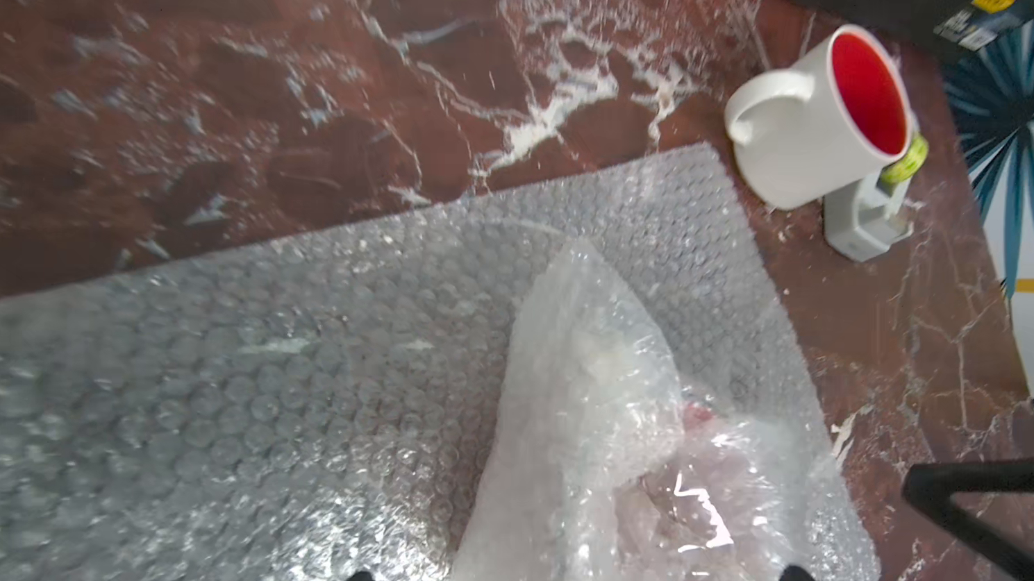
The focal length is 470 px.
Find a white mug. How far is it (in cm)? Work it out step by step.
Pixel: (816, 118)
Endpoints: (789, 68), (853, 181)
Apparent span = √((853 - 789)² + (181 - 68)²) = 130 px
Physical span ≈ 8.1 cm
Depth = focal length · physical span / apparent span = 470 · 8.1 / 130 = 29.3 cm
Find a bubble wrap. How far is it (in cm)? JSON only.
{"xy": [196, 436], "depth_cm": 17.0}
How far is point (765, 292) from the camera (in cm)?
33.1
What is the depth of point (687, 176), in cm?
31.7
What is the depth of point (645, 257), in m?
0.287
